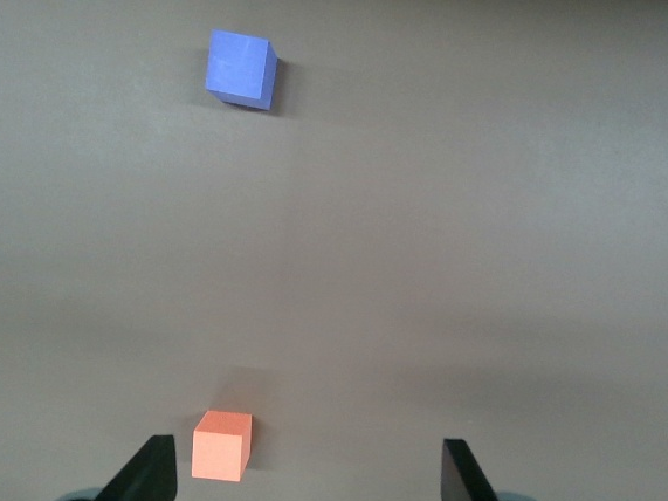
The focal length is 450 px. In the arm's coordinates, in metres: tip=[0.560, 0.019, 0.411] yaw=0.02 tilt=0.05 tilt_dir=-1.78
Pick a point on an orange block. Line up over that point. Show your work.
Orange block: at (221, 438)
Spot straight below the gripper: (335, 277)
Error right in the picture ≈ -0.141 m
Error up in the picture ≈ -0.190 m
Picture right, in the arm's axes = (cos(yaw), sin(yaw)) = (cos(0.02), sin(0.02)) = (1.000, 0.020)
Picture up, in the arm's axes = (-sin(yaw), cos(yaw)) = (-0.020, 1.000)
Move = error right × picture right + error up × picture up = -0.141 × (1.000, 0.020) + (-0.190) × (-0.020, 1.000) = (-0.137, -0.193) m
New position = tip + move = (0.560, 0.019) + (-0.137, -0.193) = (0.423, -0.174) m
Length of the move = √((-0.137)² + (-0.193)²) = 0.237 m
Lined up before the move (within 0.02 m)? 0.237 ≥ 0.02, so no
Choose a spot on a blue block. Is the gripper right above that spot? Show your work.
Blue block: at (242, 61)
Spot straight below the gripper: (335, 277)
Error right in the picture ≈ -0.092 m
Error up in the picture ≈ 0.239 m
Picture right, in the arm's axes = (cos(yaw), sin(yaw)) = (cos(0.02), sin(0.02)) = (1.000, 0.020)
Picture up, in the arm's axes = (-sin(yaw), cos(yaw)) = (-0.020, 1.000)
Move = error right × picture right + error up × picture up = -0.092 × (1.000, 0.020) + 0.239 × (-0.020, 1.000) = (-0.097, 0.237) m
New position = tip + move = (0.560, 0.019) + (-0.097, 0.237) = (0.463, 0.256) m
Length of the move = √((-0.097)² + 0.237²) = 0.256 m
Lined up (within 0.02 m)? 0.256 ≥ 0.02, so no
